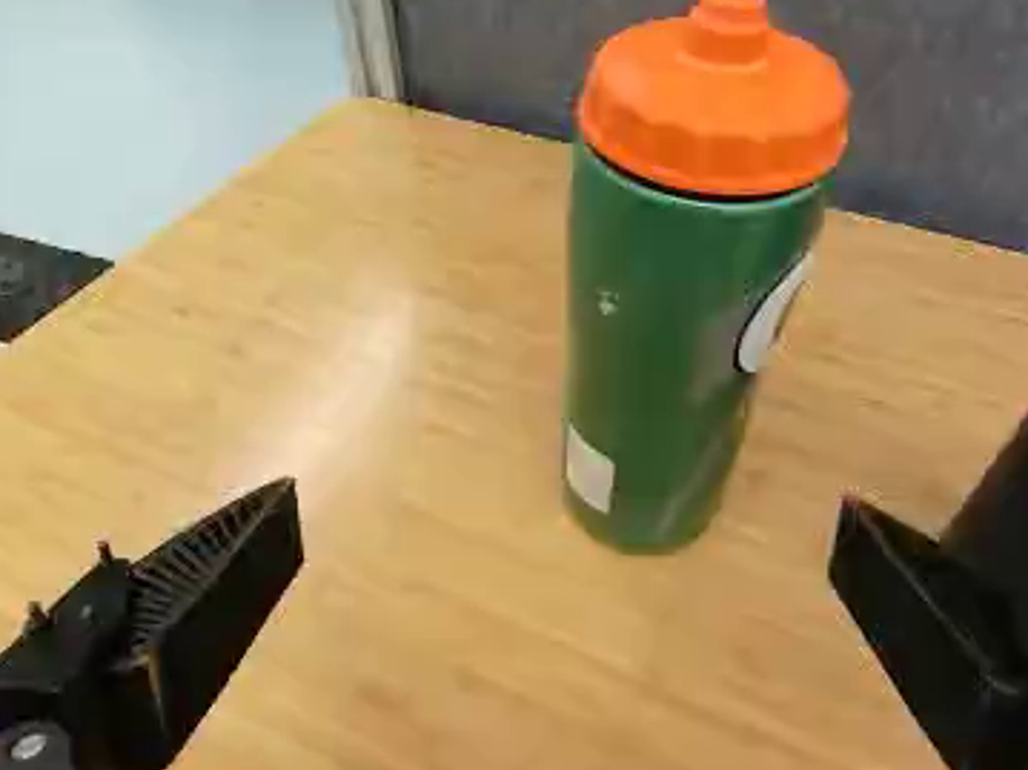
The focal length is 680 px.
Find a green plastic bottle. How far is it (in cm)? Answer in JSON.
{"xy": [714, 113], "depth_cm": 16.1}
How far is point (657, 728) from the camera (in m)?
0.258
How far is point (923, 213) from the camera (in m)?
0.493
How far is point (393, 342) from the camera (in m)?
0.391
